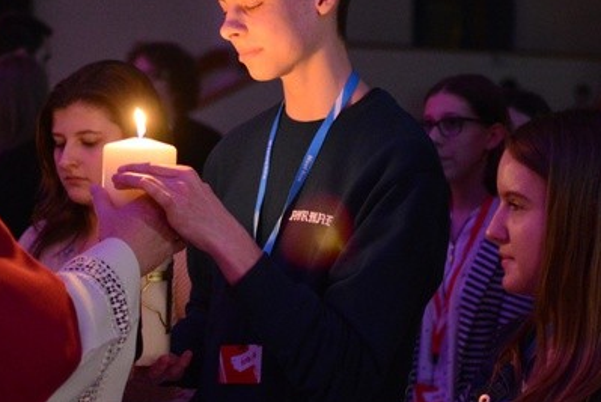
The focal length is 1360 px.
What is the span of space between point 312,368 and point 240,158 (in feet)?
2.00

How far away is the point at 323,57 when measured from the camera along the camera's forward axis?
2571 millimetres

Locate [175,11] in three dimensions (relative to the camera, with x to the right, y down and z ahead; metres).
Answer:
(-0.85, -1.28, 9.17)

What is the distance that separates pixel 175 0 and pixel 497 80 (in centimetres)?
289

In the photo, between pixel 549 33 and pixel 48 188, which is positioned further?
pixel 549 33

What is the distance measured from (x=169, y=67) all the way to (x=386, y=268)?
305 centimetres

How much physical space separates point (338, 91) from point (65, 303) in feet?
2.43

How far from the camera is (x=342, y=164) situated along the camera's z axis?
2.45 m

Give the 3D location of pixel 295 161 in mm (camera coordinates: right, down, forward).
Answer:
(-9, -74, 2577)

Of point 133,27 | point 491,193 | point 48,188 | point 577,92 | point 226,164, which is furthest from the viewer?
point 577,92

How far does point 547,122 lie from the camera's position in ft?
8.12

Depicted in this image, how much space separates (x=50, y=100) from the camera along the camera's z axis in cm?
337

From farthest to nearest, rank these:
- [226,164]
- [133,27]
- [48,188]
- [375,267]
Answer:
[133,27], [48,188], [226,164], [375,267]

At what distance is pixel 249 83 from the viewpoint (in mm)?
9311

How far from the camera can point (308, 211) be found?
96.8 inches

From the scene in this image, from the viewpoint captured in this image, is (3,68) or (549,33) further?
(549,33)

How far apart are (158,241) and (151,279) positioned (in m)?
0.18

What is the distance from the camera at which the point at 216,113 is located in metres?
9.27

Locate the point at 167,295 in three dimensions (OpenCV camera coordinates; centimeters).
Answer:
(-24, 18, 251)

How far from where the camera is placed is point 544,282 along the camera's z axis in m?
2.39

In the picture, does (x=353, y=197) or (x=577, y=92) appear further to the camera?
(x=577, y=92)

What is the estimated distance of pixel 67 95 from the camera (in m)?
3.31

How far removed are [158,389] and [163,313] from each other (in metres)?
0.39
